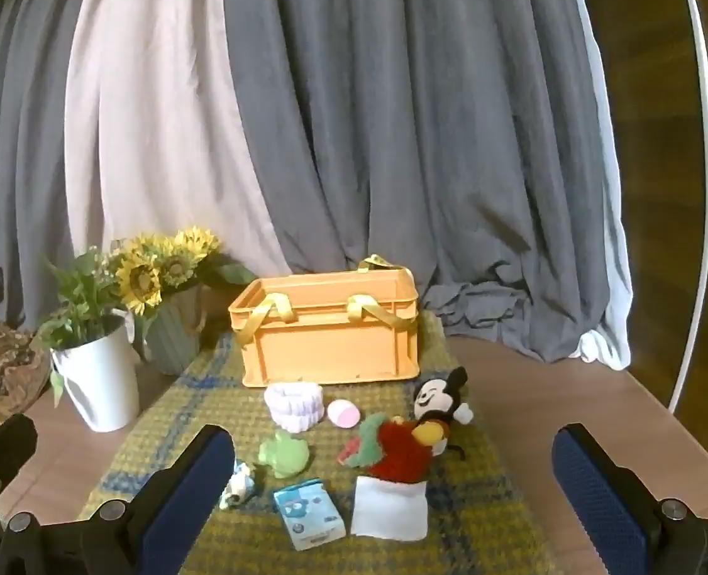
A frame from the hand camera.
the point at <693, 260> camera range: 372 mm.
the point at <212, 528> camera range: 325 mm.
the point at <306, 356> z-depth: 594 mm.
